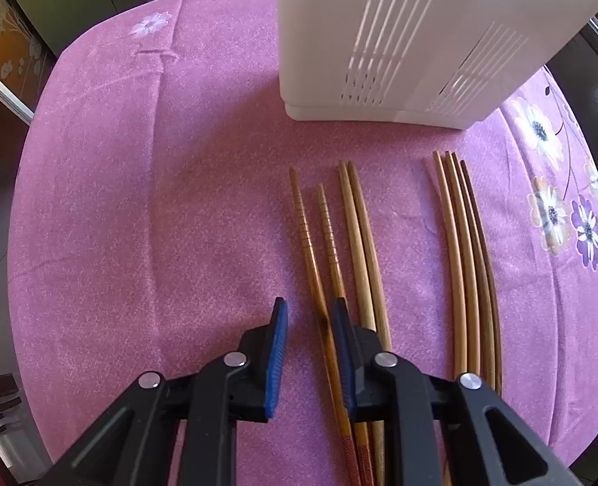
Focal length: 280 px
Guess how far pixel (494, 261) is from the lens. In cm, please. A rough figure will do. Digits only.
15
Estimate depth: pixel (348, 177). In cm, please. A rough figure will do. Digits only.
15
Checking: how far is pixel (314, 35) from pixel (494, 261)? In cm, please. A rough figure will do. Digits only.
16
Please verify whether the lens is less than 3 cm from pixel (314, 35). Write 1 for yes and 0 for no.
0
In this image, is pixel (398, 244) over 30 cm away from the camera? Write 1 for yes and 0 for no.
0
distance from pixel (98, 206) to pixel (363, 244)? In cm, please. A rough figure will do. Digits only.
16
